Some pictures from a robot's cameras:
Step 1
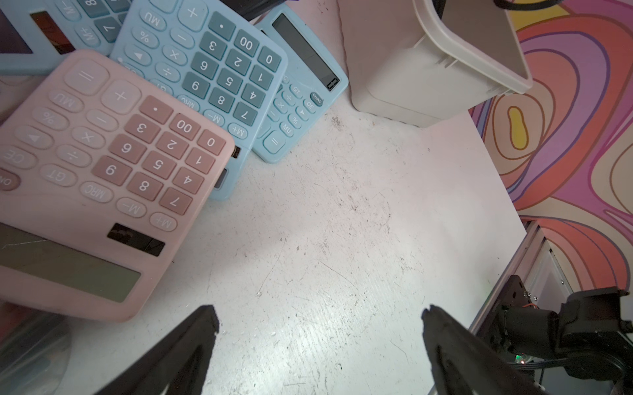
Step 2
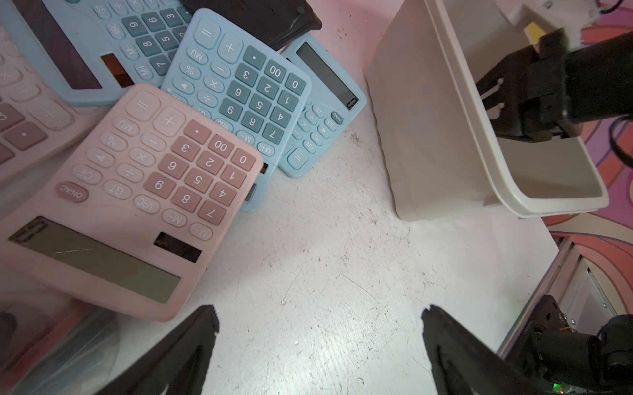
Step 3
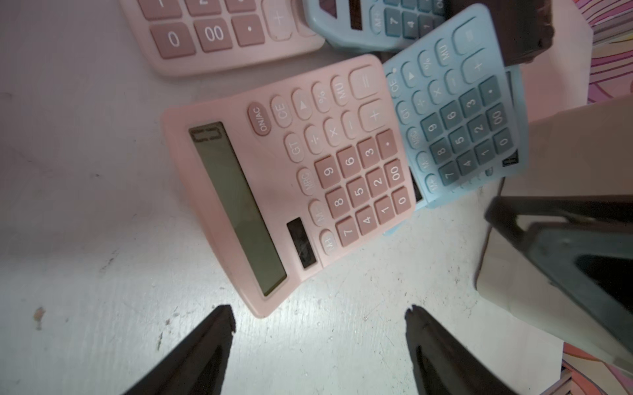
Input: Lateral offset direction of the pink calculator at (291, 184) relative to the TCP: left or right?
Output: left
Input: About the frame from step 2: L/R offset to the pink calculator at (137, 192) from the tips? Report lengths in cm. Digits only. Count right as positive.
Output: -13.6
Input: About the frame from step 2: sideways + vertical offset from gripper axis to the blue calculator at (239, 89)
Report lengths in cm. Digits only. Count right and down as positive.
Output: [-7.3, -7.7]
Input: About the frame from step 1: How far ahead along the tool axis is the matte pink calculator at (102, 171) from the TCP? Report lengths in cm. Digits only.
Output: 7.6
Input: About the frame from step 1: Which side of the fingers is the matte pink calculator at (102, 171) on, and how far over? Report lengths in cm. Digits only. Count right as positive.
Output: -14.4
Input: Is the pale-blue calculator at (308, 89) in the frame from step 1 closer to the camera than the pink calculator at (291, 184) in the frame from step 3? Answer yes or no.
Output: No.
